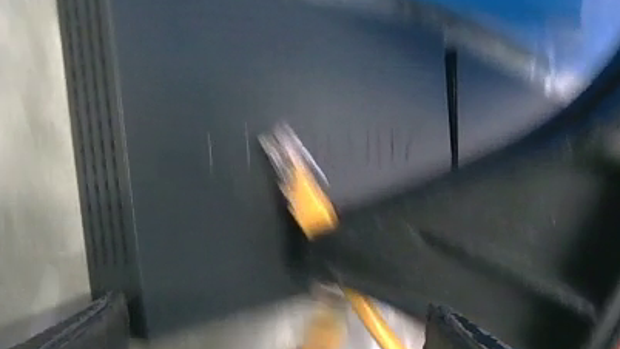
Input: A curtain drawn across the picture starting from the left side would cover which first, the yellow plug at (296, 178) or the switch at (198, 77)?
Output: the switch
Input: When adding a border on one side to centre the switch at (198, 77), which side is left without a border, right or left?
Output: right
